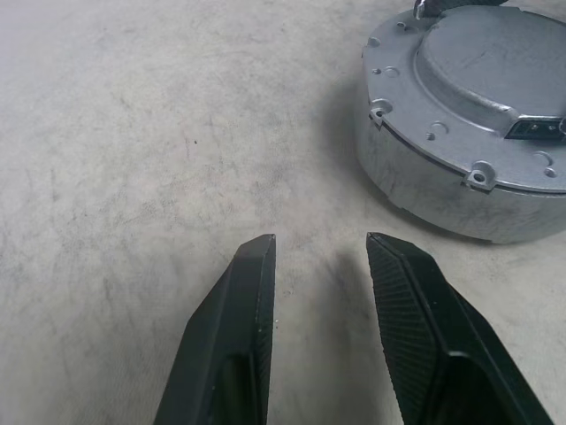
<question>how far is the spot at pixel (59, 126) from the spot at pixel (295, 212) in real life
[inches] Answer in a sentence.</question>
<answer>The distance separating the spot at pixel (295, 212) and the spot at pixel (59, 126) is roughly 4.3 inches.</answer>
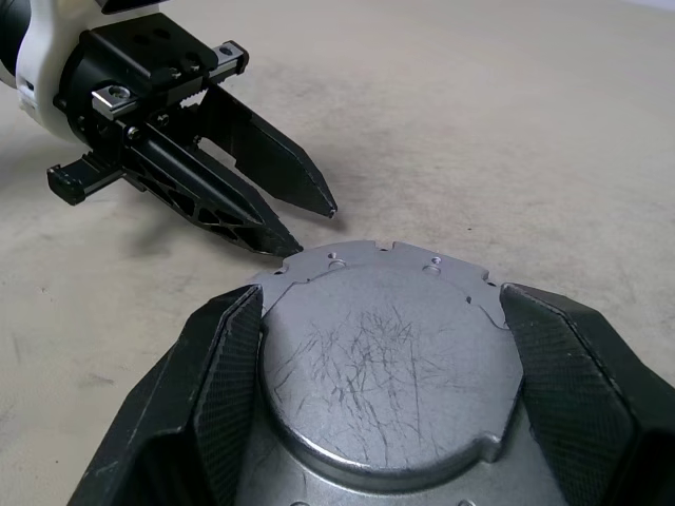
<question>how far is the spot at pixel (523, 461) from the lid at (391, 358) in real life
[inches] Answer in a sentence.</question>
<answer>The distance separating the lid at (391, 358) and the spot at pixel (523, 461) is roughly 1.2 inches.</answer>
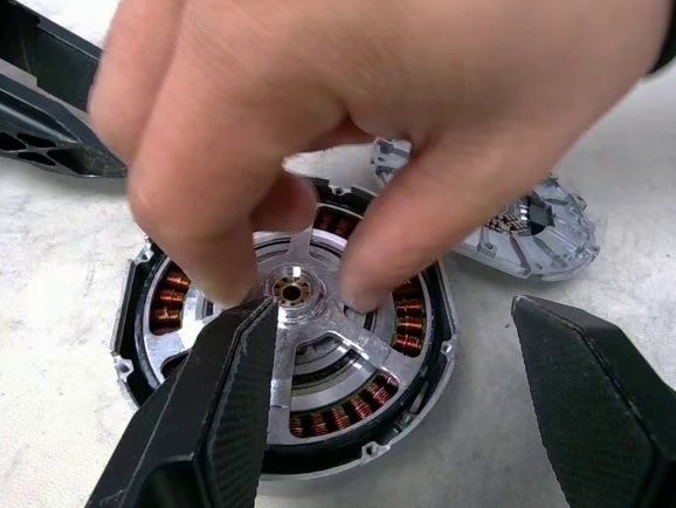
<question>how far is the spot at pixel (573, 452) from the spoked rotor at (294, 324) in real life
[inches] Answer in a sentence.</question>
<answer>The distance separating the spoked rotor at (294, 324) and the spot at pixel (573, 452) is roughly 2.7 inches.</answer>
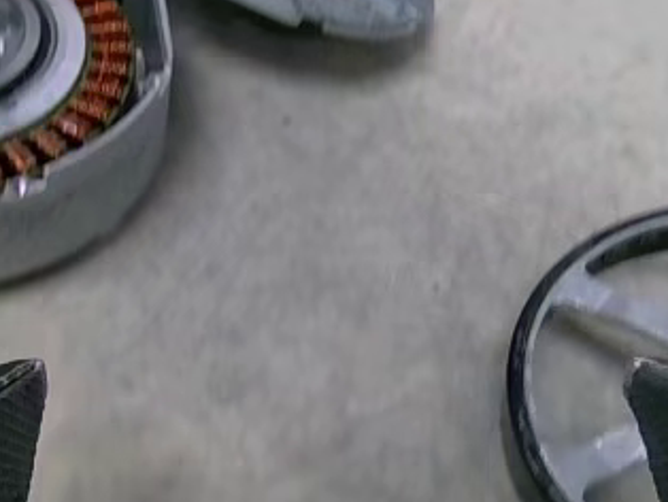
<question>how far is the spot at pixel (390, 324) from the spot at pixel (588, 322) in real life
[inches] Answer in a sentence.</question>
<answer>The distance separating the spot at pixel (588, 322) and the spot at pixel (390, 324) is roughly 1.5 inches.</answer>
